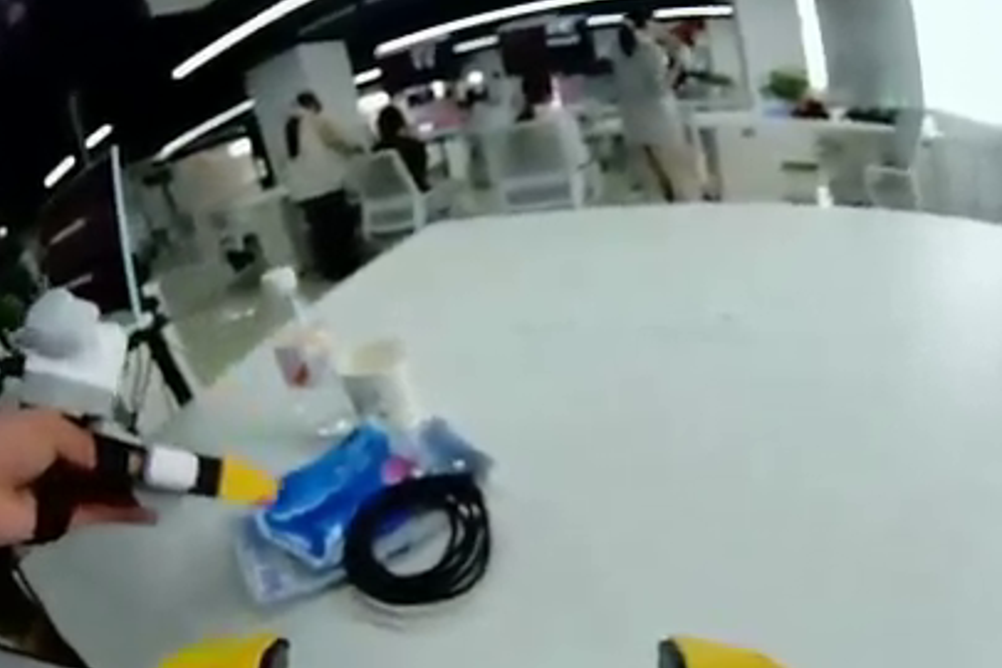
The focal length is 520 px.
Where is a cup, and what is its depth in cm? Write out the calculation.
Position in the image: (377, 377)
Edge pixels: (351, 397), (412, 379)
Size in pixels = √((412 - 351)² + (397 - 379)²) = 64 px
True size ≈ 5.8 cm
Distance = focal length · true size / size in pixels = 520 · 5.8 / 64 = 47.1 cm
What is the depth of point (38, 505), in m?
0.226
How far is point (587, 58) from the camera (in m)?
2.735
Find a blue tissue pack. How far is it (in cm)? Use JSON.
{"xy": [290, 543], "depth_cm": 36.8}
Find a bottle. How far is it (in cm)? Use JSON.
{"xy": [305, 364], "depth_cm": 48.9}
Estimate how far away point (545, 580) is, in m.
0.326
